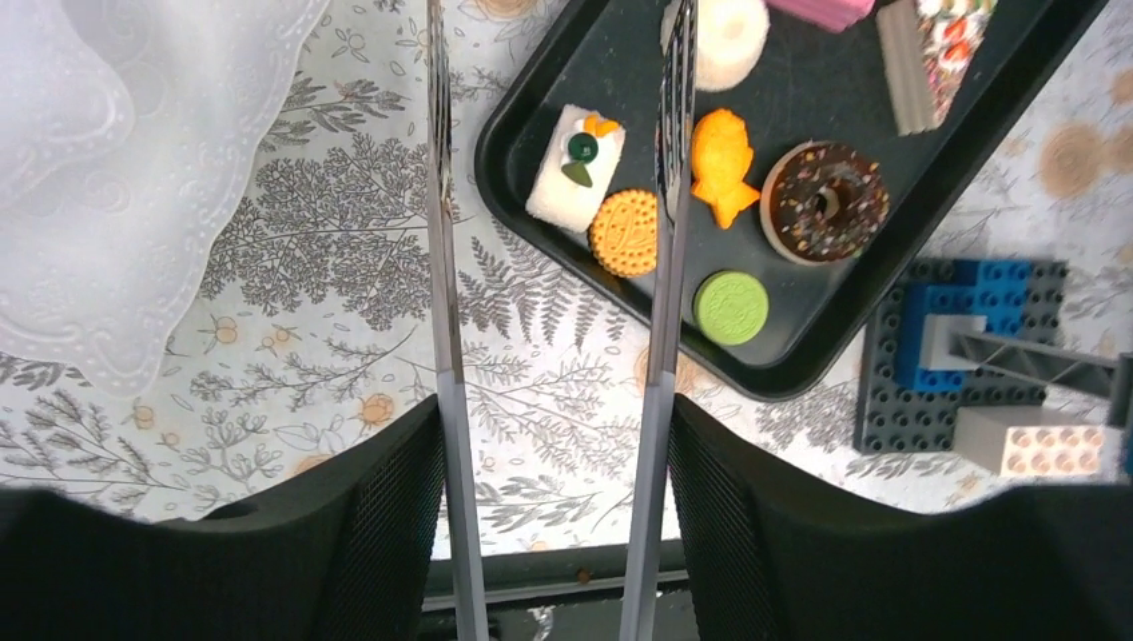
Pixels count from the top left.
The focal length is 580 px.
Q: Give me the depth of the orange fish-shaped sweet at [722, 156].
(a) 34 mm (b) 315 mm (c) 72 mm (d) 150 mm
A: b
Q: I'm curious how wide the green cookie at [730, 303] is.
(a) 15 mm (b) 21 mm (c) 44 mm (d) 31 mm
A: c
